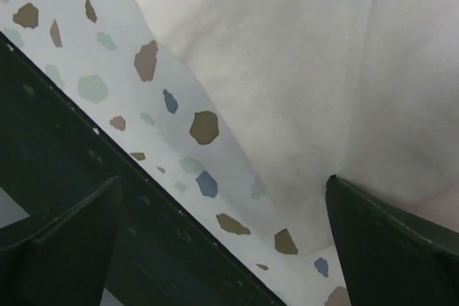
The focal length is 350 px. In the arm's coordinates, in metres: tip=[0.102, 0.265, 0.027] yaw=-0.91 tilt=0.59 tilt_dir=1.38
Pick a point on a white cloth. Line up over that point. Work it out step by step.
White cloth: pixel (344, 44)
Where the gripper would land: (241, 164)
Offset right in the picture ≈ 0.039 m
Offset up in the picture ≈ 0.058 m
Picture right, in the arm's axes = (cos(yaw), sin(yaw)) = (cos(-0.91), sin(-0.91)) = (0.614, -0.790)
Picture up, in the arm's axes = (-sin(yaw), cos(yaw)) = (0.790, 0.614)
Move = offset right × picture right + offset up × picture up = 0.039 × (0.614, -0.790) + 0.058 × (0.790, 0.614) = (0.070, 0.005) m
Goal = tip + move = (0.102, 0.265) + (0.070, 0.005) = (0.172, 0.270) m
Length of the move = √(0.070² + 0.005²) = 0.070 m
Lined up before the move (within 0.02 m)? 0.070 ≥ 0.02, so no
